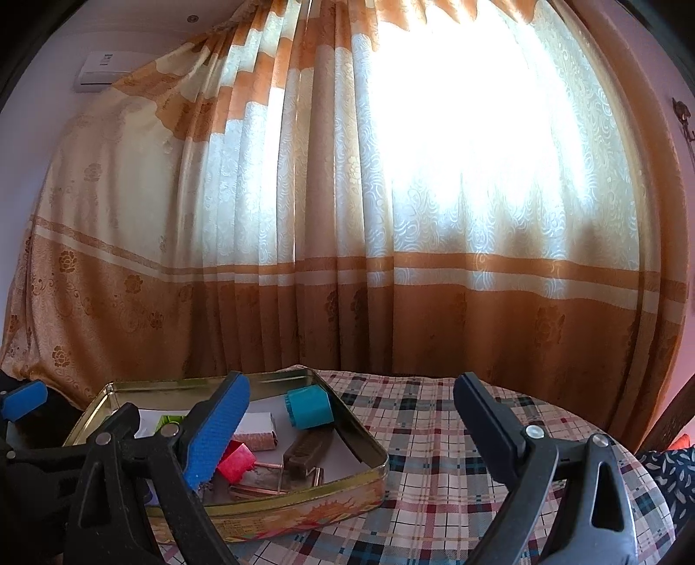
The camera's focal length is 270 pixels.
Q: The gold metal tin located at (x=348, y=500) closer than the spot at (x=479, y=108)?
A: yes
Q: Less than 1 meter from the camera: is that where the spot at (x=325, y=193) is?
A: yes
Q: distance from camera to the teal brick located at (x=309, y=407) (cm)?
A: 24.4
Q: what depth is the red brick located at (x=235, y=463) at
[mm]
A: 170
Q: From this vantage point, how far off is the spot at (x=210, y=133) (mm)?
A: 1010
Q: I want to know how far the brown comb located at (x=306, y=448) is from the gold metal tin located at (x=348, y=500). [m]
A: 0.060
